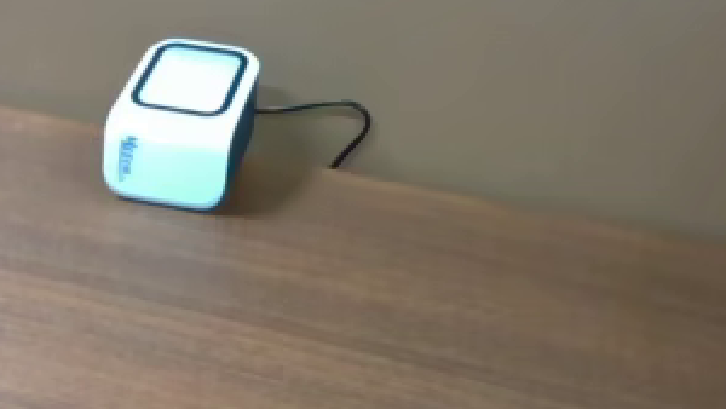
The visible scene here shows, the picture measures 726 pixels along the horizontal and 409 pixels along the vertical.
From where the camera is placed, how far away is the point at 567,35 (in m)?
0.587

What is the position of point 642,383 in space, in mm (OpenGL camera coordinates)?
(156, -100, -441)

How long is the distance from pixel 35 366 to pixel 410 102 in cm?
35.5

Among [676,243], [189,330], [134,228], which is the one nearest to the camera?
[189,330]

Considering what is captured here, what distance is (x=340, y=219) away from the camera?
1.881ft

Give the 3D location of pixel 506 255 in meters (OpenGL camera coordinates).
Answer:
(0.101, -0.036, -0.556)

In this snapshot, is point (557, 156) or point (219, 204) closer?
point (219, 204)

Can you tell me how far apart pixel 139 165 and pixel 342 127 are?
0.592 feet

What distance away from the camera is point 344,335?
44.4cm

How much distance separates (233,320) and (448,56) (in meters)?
0.284

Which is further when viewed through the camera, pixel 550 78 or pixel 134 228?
pixel 550 78

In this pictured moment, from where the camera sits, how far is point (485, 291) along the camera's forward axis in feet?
1.665

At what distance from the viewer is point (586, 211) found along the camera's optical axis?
64.4 cm

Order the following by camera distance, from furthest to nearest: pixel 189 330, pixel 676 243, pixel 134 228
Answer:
1. pixel 676 243
2. pixel 134 228
3. pixel 189 330

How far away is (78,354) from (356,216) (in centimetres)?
23.6

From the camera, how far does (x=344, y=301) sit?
0.475 m

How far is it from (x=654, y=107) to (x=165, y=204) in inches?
14.62

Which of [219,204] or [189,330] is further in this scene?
[219,204]

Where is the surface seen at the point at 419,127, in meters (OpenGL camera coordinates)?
(0.046, 0.063, -0.640)

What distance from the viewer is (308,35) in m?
0.624

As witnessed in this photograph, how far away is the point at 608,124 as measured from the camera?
0.610 m

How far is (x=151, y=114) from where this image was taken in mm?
543

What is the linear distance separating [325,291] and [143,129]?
17.3cm
